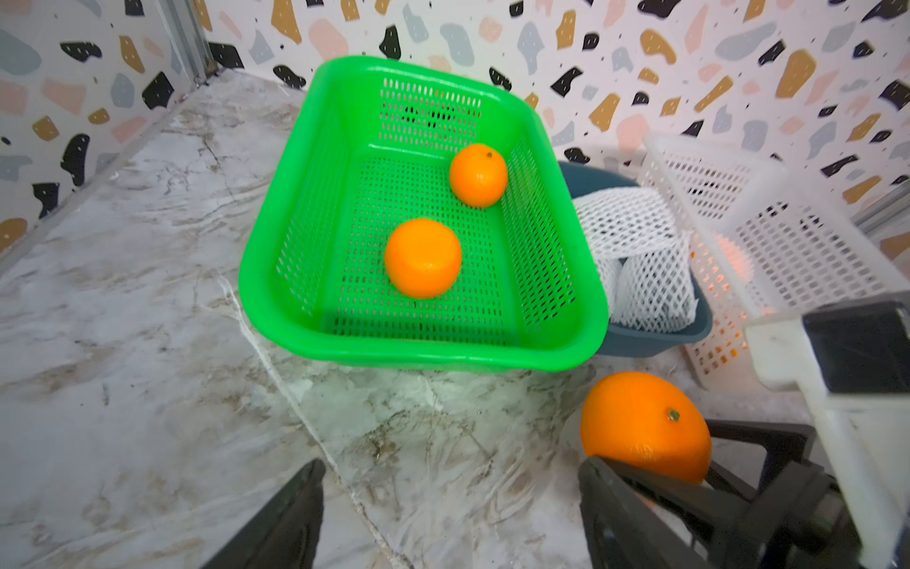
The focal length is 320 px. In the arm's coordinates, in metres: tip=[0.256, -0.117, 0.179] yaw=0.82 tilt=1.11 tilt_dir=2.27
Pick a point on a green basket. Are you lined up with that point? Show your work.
Green basket: pixel (386, 121)
Spot straight below the gripper: (394, 515)
Error right in the image: about -0.055 m
Error up in the image: about 0.396 m
Image right, in the arm's axes = (cos(yaw), sin(yaw)) = (cos(0.82), sin(0.82)) = (0.682, 0.731)
Image up, in the arm's axes = (-sin(yaw), cos(yaw)) = (-0.731, 0.682)
Move = error right * image right + error up * image up = -0.055 * (0.682, 0.731) + 0.396 * (-0.731, 0.682) = (-0.327, 0.230) m
New position = tip + move = (0.256, -0.117) + (-0.327, 0.230) = (-0.071, 0.113) m
Length of the move = sqrt((-0.327)^2 + 0.230^2) = 0.400 m
Lined up (within 0.02 m)? 0.400 >= 0.02, so no
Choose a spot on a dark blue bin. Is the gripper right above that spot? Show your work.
Dark blue bin: pixel (627, 346)
Spot straight below the gripper: (394, 515)
Error right in the image: about 0.201 m
Error up in the image: about 0.125 m
Image right, in the arm's axes = (cos(yaw), sin(yaw)) = (cos(0.82), sin(0.82)) = (0.682, 0.731)
Image up, in the arm's axes = (-sin(yaw), cos(yaw)) = (-0.731, 0.682)
Move = error right * image right + error up * image up = 0.201 * (0.682, 0.731) + 0.125 * (-0.731, 0.682) = (0.046, 0.232) m
New position = tip + move = (0.256, -0.117) + (0.046, 0.232) = (0.302, 0.115) m
Length of the move = sqrt(0.046^2 + 0.232^2) = 0.237 m
Lined up (within 0.02 m)? 0.237 >= 0.02, so no
